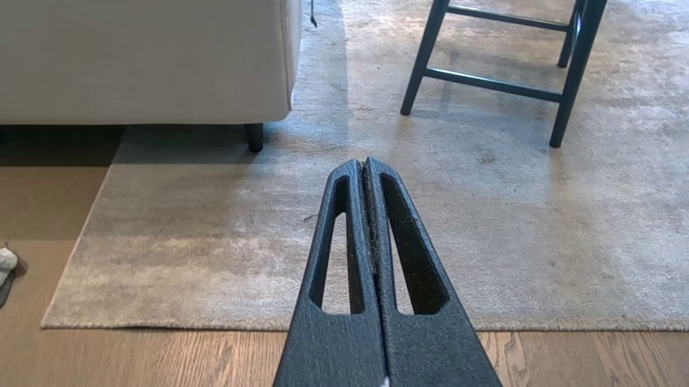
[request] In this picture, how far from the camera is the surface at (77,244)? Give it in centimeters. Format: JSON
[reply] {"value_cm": 88.1}
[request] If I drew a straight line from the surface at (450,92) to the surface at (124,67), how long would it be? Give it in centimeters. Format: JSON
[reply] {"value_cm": 81.7}
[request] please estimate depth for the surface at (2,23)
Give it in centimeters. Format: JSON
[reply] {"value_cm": 73.7}
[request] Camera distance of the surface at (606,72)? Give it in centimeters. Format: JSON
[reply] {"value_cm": 131.0}
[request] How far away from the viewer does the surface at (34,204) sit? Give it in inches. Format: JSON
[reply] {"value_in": 37.4}
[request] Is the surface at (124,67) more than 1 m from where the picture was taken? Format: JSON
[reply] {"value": false}
